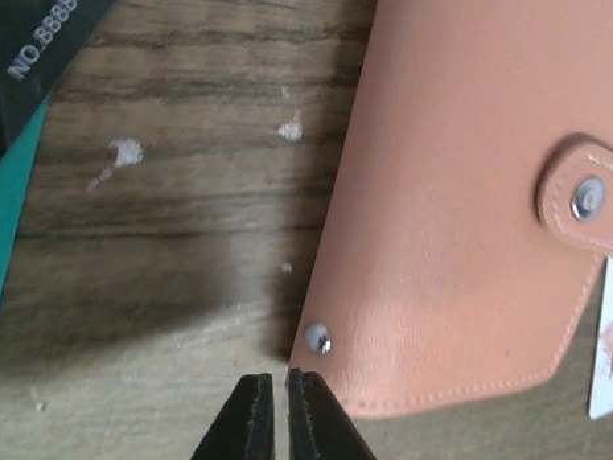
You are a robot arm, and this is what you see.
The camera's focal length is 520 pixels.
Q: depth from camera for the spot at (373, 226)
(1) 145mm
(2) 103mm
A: 2
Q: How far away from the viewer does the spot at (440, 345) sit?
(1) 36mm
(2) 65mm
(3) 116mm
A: 3
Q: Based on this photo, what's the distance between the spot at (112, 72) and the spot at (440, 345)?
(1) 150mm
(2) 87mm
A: 2
